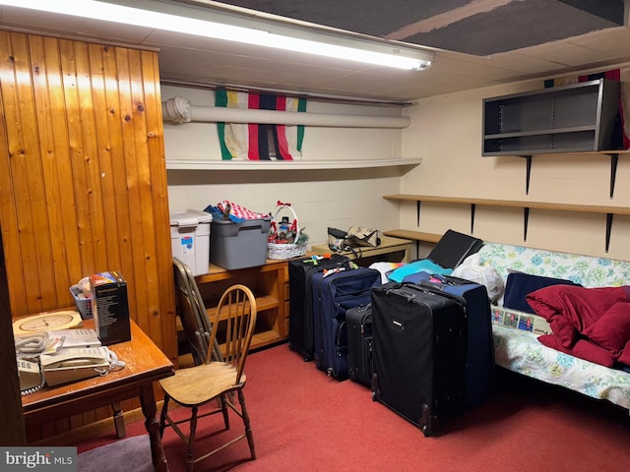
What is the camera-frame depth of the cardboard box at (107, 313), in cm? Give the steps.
Edges: (107, 271), (114, 344)
Actual span across the line of sight ≈ 34.2 cm
Apparent span = sqrt((114 - 107)^2 + (344 - 271)^2) = 73 px
Focal length ≈ 450 px
Depth = focal length * actual span / apparent span = 450 * 34.2 / 73 = 210.8 cm
